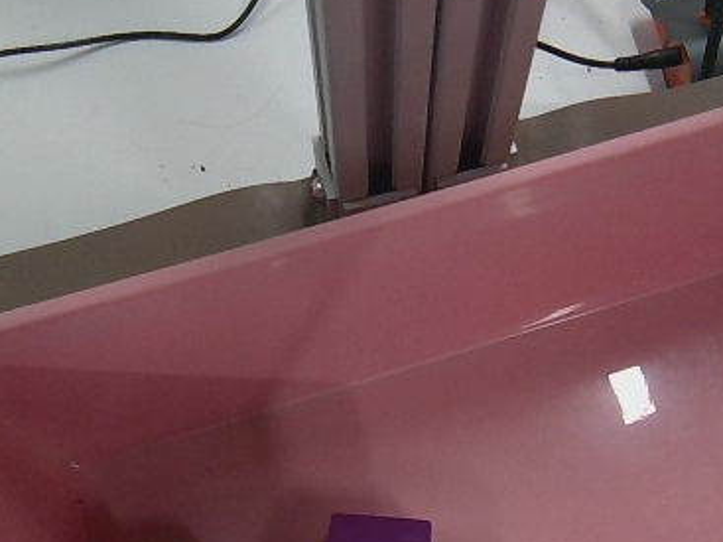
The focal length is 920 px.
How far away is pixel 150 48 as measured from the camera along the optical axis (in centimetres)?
51.7

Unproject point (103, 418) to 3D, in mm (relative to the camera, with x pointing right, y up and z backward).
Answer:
(-79, -45, -279)

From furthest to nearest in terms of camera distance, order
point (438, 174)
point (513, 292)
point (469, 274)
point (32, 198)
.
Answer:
point (32, 198), point (438, 174), point (513, 292), point (469, 274)

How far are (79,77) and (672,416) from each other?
362 millimetres

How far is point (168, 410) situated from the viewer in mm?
290

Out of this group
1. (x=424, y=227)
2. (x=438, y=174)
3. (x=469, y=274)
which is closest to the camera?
(x=424, y=227)

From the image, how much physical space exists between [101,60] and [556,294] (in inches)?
12.53

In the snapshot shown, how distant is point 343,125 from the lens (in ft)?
0.92

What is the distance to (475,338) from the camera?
317 millimetres

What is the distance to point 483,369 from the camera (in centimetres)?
31.9

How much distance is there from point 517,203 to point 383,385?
9.9 cm

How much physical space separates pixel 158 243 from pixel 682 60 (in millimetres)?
283

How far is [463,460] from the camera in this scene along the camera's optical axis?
30.5 centimetres

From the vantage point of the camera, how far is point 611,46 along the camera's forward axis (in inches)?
19.98

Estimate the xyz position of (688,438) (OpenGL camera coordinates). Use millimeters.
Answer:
(111, -57, -306)

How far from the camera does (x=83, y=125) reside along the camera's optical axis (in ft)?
1.63

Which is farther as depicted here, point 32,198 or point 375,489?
point 32,198

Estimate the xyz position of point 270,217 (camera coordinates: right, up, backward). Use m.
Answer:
(-0.034, 0.020, -0.345)

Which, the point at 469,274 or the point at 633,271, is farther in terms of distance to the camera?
the point at 633,271

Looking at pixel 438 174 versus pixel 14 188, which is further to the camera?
pixel 14 188

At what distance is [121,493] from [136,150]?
0.23 meters

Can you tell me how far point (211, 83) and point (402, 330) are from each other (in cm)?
26.2

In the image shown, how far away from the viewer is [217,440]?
31.0 centimetres
